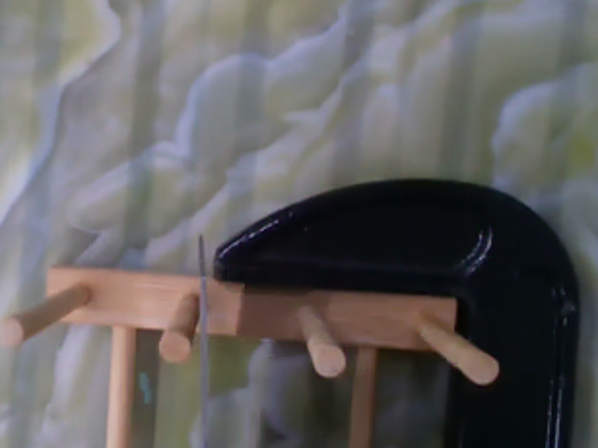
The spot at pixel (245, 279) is 0.016m above the table.
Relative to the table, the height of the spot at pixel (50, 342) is 0.000m.
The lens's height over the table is 0.344m.
